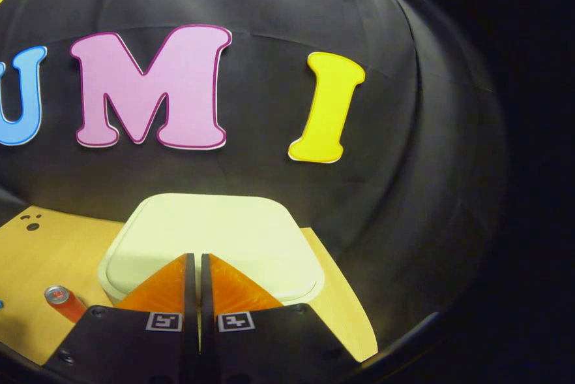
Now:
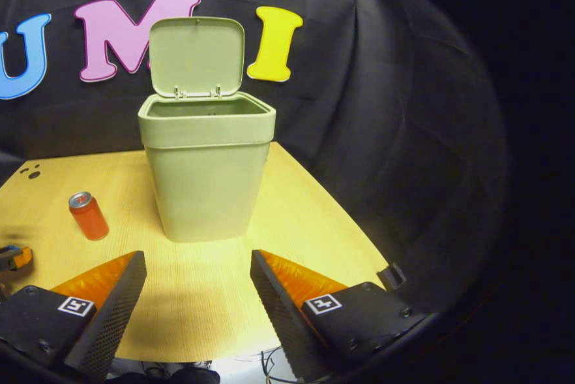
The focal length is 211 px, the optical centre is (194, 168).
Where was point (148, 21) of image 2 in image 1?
[159, 68]
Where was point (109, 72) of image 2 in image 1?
[110, 138]
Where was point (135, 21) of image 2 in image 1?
[143, 68]
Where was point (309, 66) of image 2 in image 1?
[365, 134]
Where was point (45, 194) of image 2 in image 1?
[39, 254]
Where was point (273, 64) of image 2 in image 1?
[323, 140]
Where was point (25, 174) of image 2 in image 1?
[24, 222]
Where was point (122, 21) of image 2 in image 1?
[125, 68]
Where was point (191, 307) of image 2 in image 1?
out of view
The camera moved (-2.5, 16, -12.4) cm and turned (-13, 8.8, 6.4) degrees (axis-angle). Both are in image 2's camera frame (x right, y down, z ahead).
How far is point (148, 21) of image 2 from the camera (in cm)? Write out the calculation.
Match in image 1: (159, 68)
Lens distortion: too large to triangulate
Estimated depth: about 42.0 cm
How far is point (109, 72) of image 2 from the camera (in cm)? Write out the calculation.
Match in image 1: (110, 138)
Lens distortion: too large to triangulate
Estimated depth: about 51.4 cm
